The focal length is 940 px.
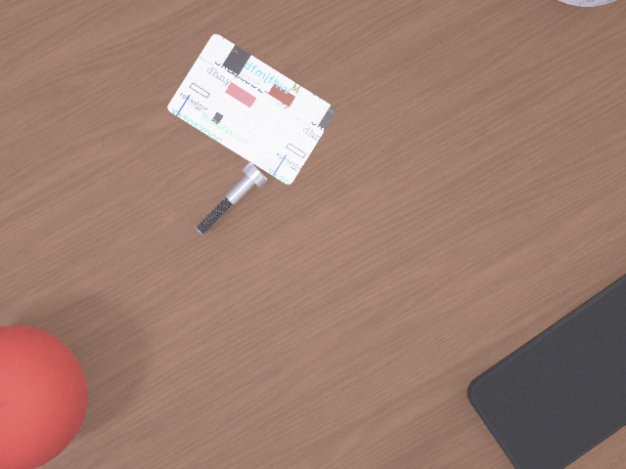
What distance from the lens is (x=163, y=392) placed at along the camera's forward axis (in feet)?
1.825

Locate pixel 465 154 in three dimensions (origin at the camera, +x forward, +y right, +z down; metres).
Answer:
(0.564, 0.091, -0.048)

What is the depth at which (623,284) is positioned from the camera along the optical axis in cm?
55.8

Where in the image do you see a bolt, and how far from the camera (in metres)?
(234,195), 0.548 metres

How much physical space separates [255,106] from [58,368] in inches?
7.40

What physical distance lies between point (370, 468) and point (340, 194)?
6.44 inches

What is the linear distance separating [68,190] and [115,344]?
95mm

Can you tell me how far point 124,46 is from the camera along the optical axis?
55.8 centimetres

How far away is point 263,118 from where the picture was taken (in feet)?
1.835

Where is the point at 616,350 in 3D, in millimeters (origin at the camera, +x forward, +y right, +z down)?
(558, 180, 69)

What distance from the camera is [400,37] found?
22.20 inches

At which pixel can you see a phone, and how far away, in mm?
[600,365], 557 mm

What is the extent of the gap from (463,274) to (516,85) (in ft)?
0.387

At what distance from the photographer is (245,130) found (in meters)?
0.559

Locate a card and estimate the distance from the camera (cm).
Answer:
[251, 108], 55.9 cm

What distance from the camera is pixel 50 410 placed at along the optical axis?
0.490m

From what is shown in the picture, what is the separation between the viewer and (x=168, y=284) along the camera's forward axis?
0.557 meters
